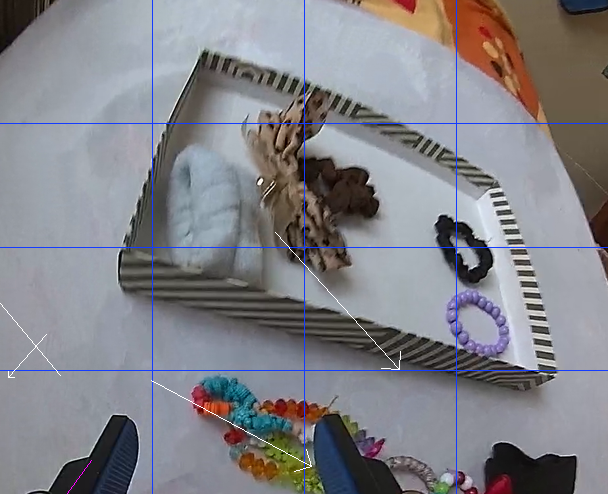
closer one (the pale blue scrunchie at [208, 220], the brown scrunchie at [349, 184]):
The pale blue scrunchie
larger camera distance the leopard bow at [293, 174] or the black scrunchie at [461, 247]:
The black scrunchie
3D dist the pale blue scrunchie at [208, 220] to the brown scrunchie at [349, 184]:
0.124m
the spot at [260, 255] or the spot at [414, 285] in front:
The spot at [260, 255]
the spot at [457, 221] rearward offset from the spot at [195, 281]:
0.173m
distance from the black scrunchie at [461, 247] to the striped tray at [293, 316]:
0.218m
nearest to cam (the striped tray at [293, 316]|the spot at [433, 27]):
The striped tray at [293, 316]
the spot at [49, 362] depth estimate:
0.157m
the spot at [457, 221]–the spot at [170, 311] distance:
0.274m
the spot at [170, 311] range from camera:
0.201m
